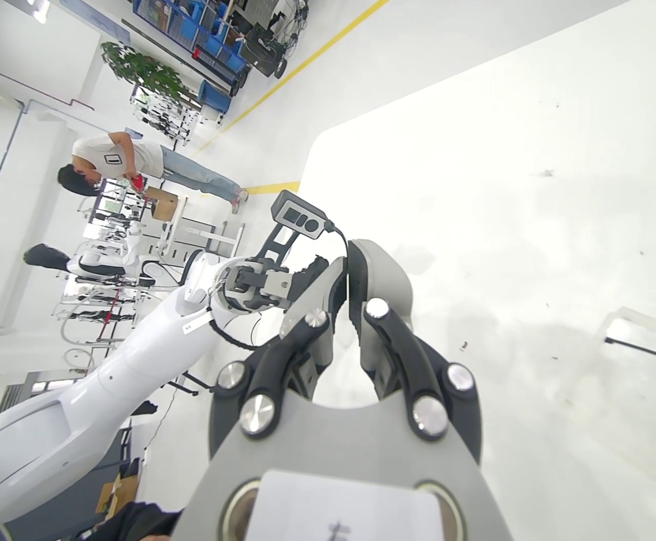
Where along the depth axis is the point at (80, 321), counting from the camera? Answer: The range from the camera to the point at (80, 321) is 409.2 cm.
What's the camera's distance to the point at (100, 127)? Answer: Relative to the camera, the point at (100, 127) sits at a depth of 449.6 cm.
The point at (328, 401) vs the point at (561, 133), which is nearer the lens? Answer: In the comparison between the point at (328, 401) and the point at (561, 133), the closer to the camera is the point at (561, 133).
